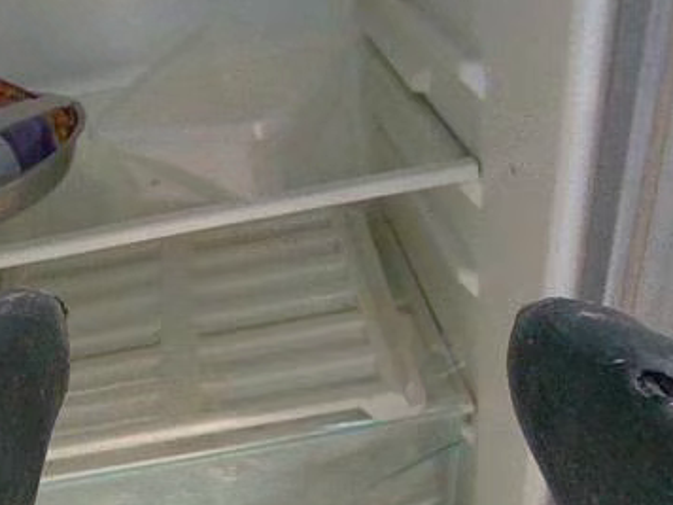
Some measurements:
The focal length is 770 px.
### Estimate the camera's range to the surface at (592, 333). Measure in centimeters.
The camera is 8.9 cm from the surface at (592, 333).

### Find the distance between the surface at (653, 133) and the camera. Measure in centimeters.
Around 27.1 cm.

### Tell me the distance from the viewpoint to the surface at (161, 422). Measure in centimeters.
About 50.6 cm.

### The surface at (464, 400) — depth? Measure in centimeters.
I'd estimate 52.9 cm.

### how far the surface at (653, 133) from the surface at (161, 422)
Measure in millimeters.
Around 359 mm, point to point.

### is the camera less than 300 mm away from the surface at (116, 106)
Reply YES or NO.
NO.

